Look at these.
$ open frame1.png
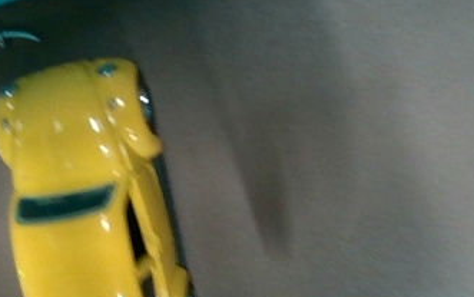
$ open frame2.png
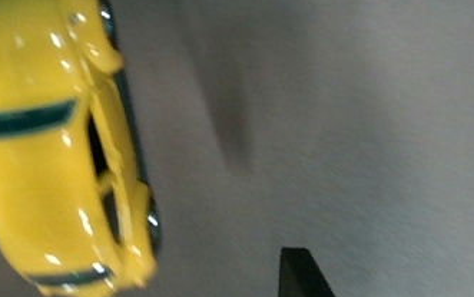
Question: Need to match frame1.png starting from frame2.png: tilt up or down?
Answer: Up.

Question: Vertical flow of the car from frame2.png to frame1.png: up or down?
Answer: Down.

